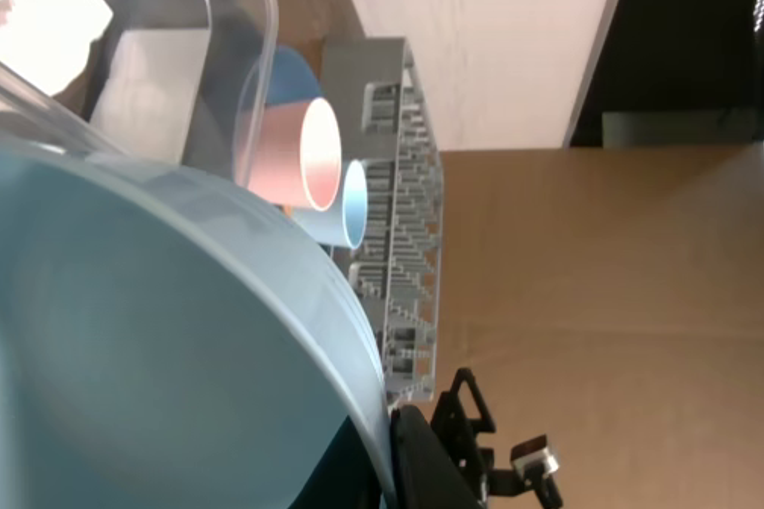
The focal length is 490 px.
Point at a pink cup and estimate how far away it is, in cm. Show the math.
Pixel: (296, 162)
Endpoints: (290, 205), (307, 102)
Size in the image = √((307 - 290)² + (205 - 102)²) = 104 px
True size ≈ 6.8 cm
Depth = focal length × true size / size in the image = 490 × 6.8 / 104 = 32.0 cm
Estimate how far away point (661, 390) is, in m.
1.014
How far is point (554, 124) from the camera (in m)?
1.048
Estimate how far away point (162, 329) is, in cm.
12.8
